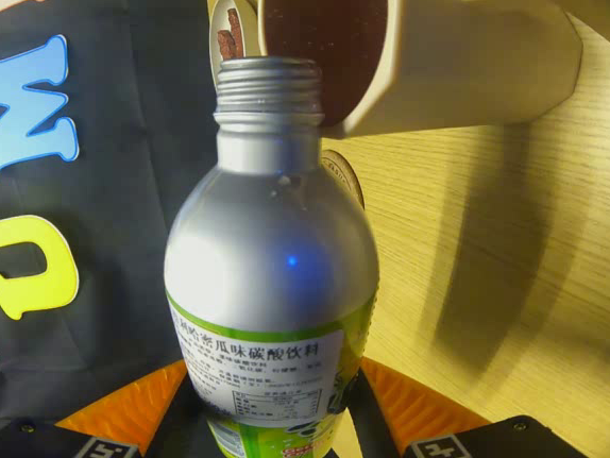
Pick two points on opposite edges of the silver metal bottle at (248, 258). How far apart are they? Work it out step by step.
Actual span ≈ 5.9 cm
Opposite edges: (168, 240), (377, 289)
Span in pixels = √((377 − 168)² + (289 − 240)²) = 215 px
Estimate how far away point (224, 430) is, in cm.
11.2
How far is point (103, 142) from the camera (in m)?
0.694
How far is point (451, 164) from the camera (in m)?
0.201
